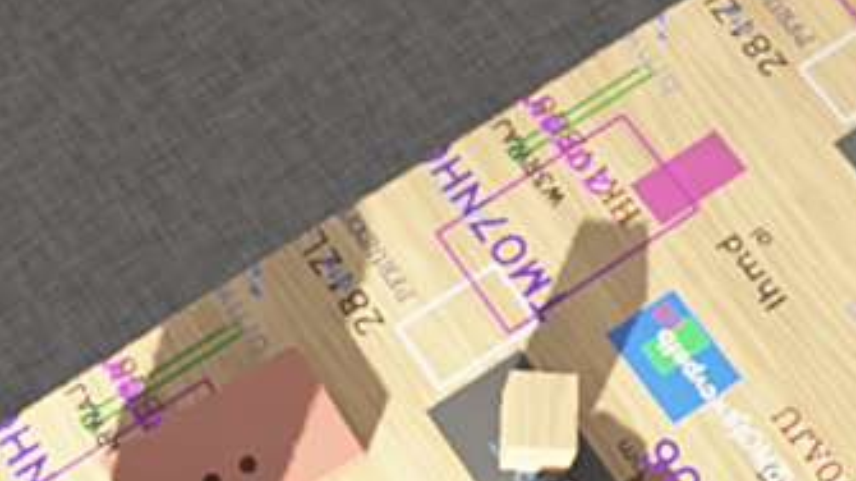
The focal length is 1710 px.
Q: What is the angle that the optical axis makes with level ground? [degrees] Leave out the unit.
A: 70
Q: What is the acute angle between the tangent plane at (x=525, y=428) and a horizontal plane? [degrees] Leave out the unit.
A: 0
